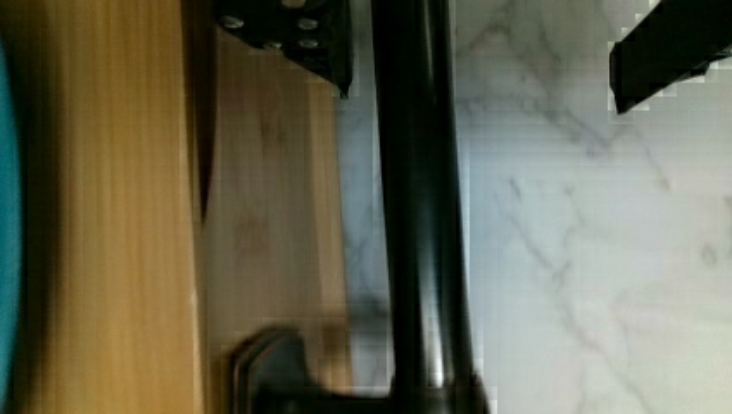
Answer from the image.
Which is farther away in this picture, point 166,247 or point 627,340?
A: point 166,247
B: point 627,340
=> B
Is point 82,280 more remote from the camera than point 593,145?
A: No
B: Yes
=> A
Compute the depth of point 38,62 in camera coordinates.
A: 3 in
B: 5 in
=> B
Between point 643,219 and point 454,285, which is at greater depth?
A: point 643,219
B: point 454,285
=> A
